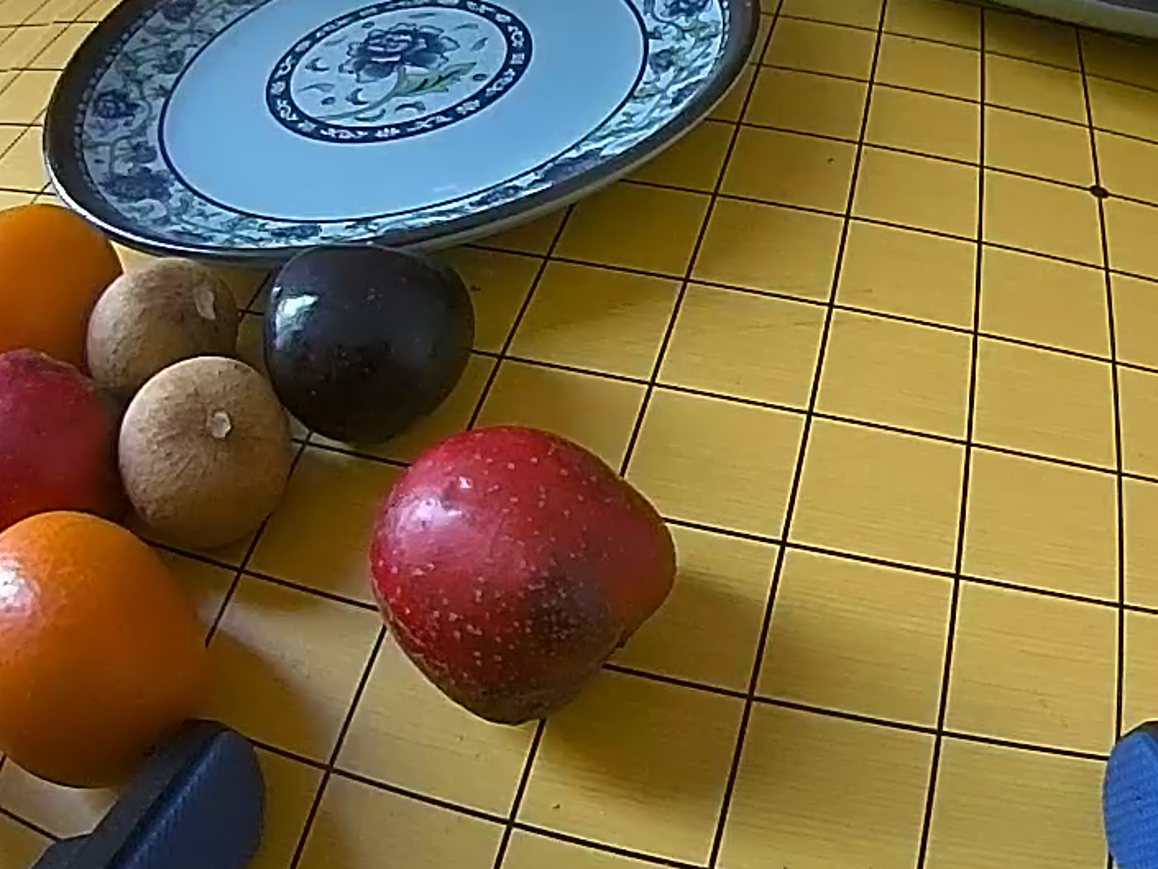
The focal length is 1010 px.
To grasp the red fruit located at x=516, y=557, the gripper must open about 1.2 in.
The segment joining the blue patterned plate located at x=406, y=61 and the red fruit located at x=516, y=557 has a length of 5.5 in.
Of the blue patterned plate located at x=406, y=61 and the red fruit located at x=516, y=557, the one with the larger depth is the blue patterned plate.
